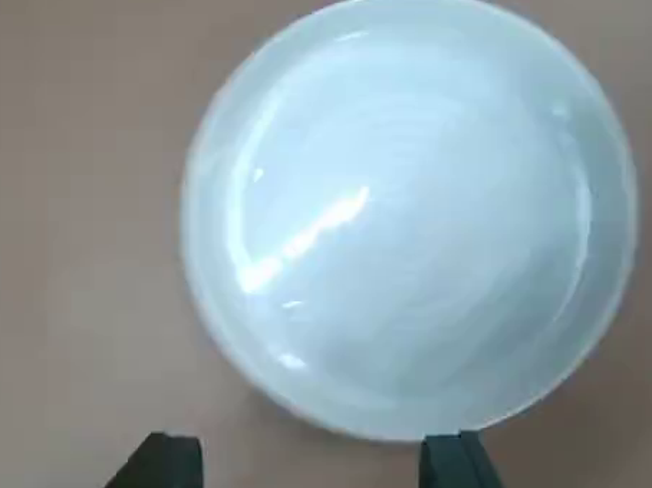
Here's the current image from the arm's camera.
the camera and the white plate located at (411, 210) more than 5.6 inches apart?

yes

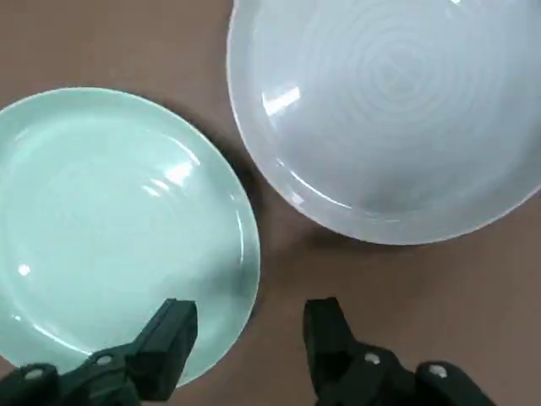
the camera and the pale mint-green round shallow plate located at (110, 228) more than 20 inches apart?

no

